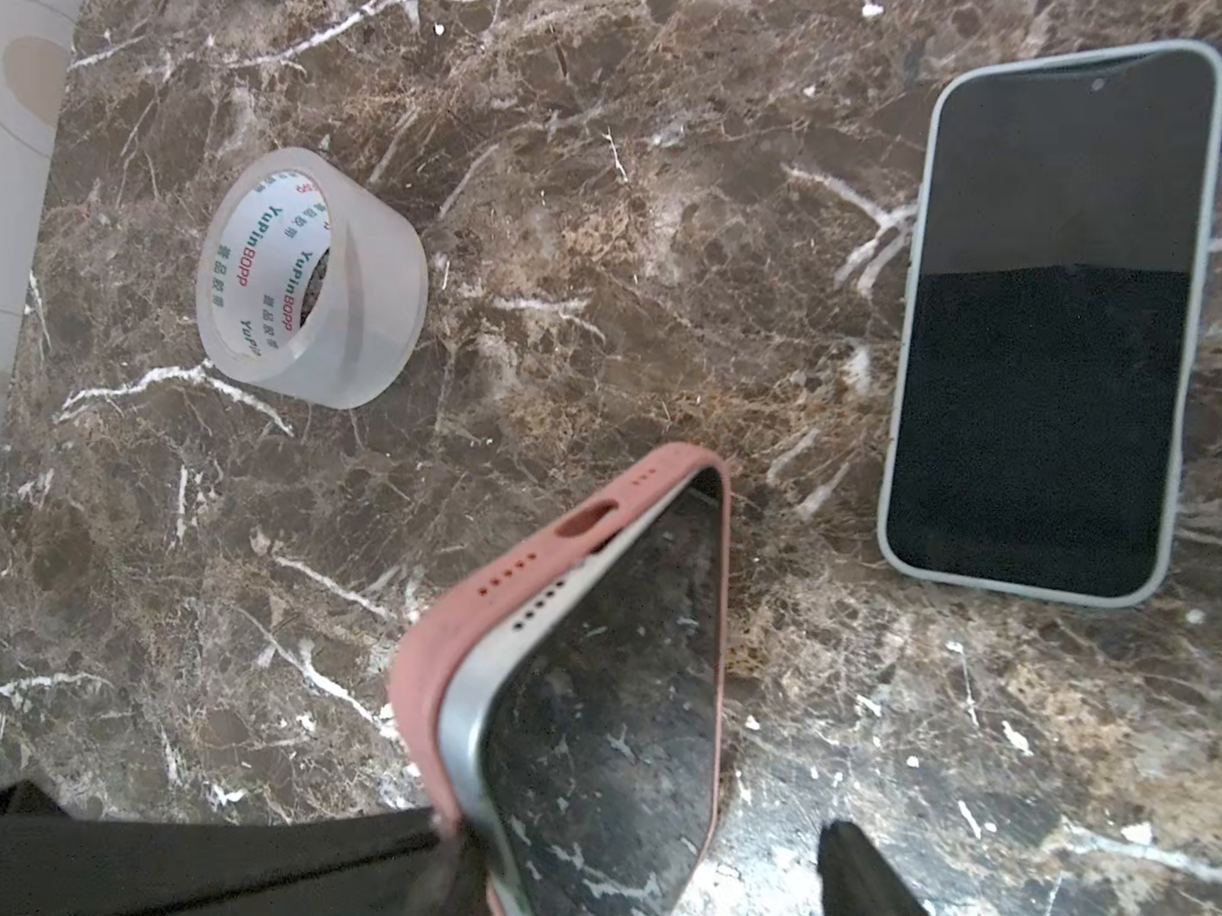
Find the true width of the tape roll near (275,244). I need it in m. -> 0.105
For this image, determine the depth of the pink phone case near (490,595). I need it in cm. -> 8.7
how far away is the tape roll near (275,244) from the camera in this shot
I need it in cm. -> 29.4
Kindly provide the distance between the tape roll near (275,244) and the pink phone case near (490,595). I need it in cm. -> 29.4
